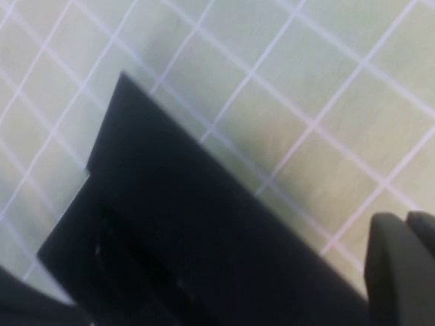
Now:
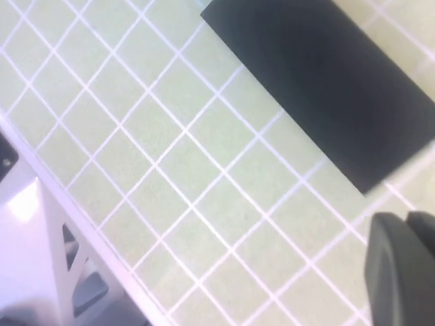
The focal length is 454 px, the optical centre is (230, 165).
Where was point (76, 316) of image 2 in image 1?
out of view
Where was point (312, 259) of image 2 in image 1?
out of view
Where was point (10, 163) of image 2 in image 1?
out of view
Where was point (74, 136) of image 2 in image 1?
out of view
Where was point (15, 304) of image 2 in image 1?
out of view
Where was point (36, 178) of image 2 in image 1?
out of view
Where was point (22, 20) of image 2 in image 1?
out of view
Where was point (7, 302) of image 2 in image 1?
out of view
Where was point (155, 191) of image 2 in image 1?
out of view
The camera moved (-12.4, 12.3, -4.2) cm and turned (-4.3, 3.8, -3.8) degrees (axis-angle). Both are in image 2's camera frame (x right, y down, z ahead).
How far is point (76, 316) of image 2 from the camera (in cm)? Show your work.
Match in image 1: out of view, so can't triangulate
Estimated depth ~ 51.9 cm
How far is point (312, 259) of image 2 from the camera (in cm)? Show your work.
Match in image 1: out of view, so can't triangulate
Estimated depth ~ 33.2 cm
